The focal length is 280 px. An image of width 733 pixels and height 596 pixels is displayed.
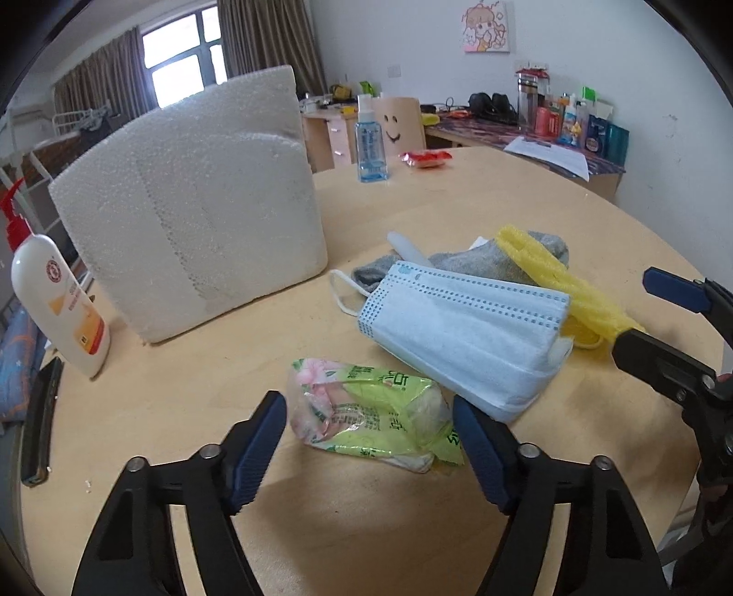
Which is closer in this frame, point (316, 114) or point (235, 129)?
point (235, 129)

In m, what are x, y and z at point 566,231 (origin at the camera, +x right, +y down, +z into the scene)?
(0.221, -0.098, 0.247)

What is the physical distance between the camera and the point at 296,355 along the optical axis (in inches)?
6.75

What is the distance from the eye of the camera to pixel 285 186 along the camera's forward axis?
0.529 feet

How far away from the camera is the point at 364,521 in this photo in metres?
0.102

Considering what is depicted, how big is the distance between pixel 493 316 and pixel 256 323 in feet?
0.529

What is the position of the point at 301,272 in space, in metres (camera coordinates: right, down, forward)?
(-0.052, -0.037, 0.212)

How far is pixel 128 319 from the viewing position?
0.160 metres

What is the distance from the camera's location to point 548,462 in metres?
0.064

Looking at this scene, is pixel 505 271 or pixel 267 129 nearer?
pixel 267 129

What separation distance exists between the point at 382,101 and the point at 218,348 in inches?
40.99

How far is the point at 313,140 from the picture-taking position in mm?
2022

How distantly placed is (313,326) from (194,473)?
0.437 feet

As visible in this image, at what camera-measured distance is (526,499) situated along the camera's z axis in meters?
0.052

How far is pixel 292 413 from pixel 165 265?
132 mm

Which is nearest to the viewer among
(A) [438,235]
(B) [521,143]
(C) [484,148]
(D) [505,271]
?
(D) [505,271]

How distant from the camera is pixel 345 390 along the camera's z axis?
0.118 metres

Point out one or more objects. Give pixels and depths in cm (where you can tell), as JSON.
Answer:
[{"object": "yellow foam net", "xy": [567, 284]}, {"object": "lotion pump bottle", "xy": [59, 298]}, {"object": "round wooden table", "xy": [435, 197], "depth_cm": 31.1}, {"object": "white foam box", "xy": [192, 216], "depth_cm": 14.3}, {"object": "cluttered desk", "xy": [550, 137], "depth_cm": 68.6}, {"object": "green tissue pack", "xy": [370, 413], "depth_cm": 11.6}]
